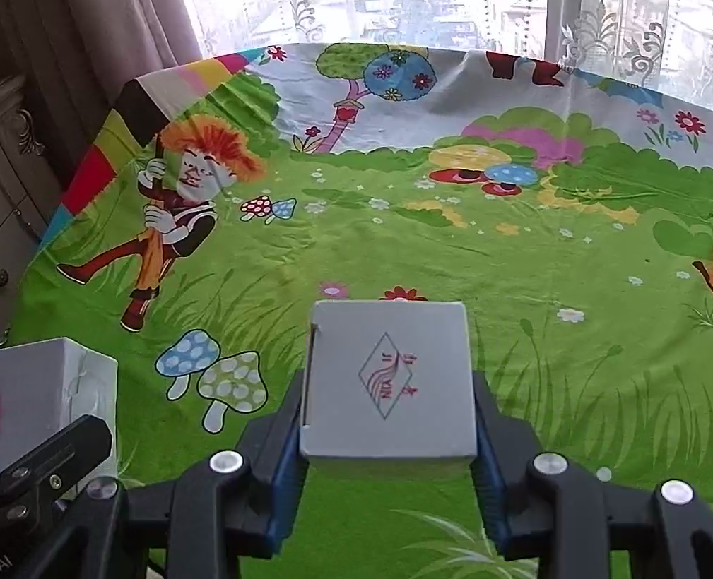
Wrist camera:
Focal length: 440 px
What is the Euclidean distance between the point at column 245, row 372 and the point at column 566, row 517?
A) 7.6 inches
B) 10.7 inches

B

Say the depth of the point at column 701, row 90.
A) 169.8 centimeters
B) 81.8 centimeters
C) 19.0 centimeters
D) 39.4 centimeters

D

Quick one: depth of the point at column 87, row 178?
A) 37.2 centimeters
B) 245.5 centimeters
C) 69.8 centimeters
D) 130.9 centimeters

A

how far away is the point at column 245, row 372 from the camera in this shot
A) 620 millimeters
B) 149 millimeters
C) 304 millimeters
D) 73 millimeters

C

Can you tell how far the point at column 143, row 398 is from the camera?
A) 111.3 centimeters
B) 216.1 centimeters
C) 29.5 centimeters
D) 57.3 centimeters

C

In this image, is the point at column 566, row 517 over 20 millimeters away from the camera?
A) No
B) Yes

B

